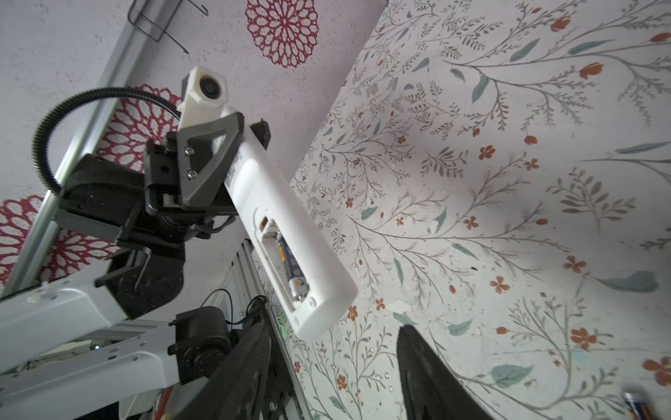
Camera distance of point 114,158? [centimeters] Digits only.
46.9

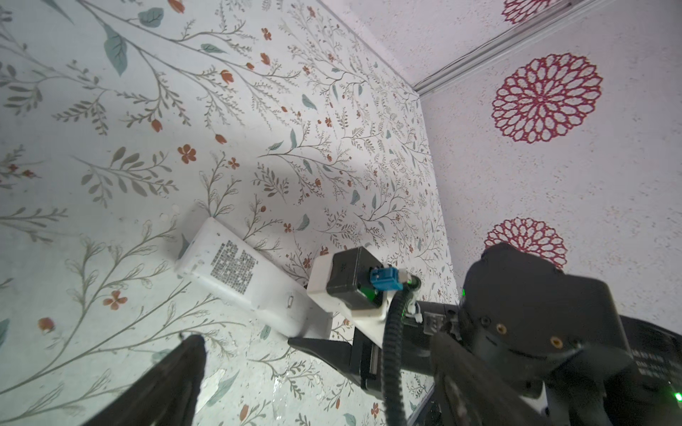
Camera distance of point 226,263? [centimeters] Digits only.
21.0

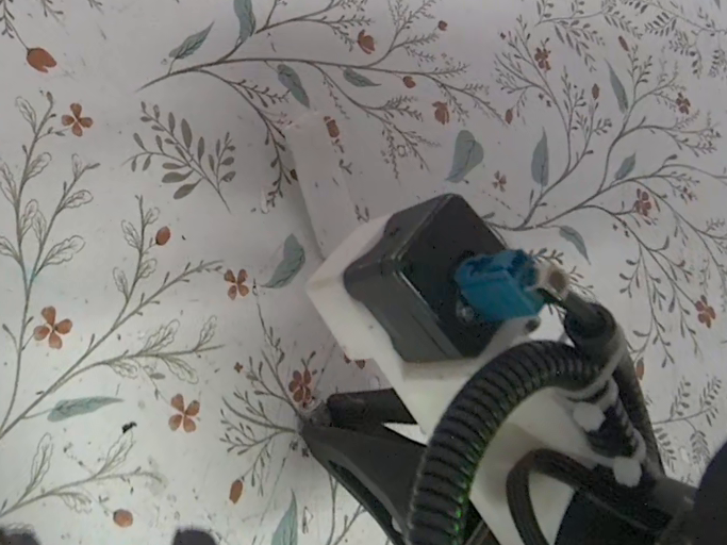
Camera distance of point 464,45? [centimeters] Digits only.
42.0

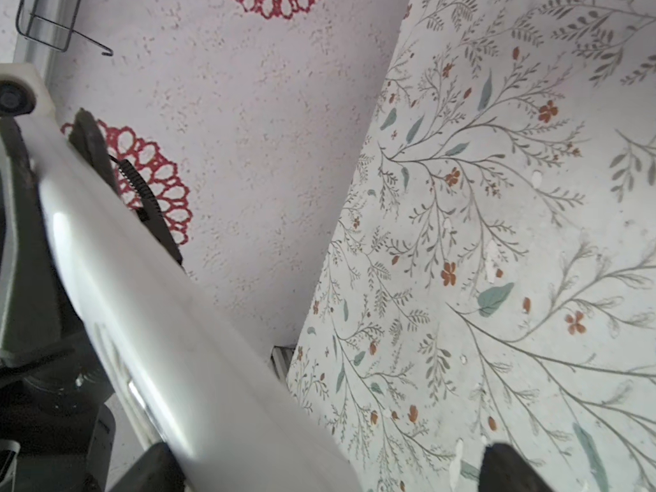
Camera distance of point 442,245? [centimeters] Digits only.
34.3

